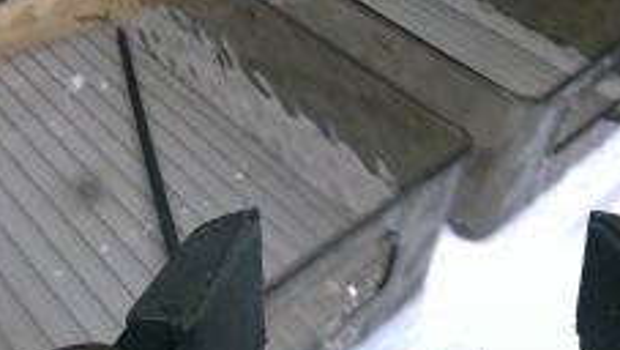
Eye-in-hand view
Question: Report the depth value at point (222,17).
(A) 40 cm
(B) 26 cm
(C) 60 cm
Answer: B

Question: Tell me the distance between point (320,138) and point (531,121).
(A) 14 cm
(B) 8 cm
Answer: B

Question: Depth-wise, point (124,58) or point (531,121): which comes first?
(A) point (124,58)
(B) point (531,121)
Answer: B

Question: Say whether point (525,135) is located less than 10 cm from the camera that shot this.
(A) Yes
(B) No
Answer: B

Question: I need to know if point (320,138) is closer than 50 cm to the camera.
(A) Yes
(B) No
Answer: A

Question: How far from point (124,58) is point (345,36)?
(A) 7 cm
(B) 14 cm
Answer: B

